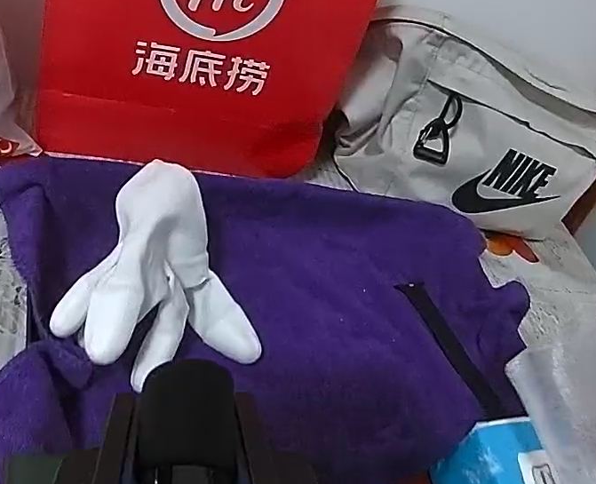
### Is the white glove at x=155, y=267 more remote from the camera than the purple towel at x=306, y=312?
no

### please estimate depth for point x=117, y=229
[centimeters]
33.9 cm

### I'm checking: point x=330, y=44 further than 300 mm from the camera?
yes

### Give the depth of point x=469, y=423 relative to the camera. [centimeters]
29.8 cm

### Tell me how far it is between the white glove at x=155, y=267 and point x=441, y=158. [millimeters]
295 mm

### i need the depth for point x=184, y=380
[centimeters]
10.9 cm

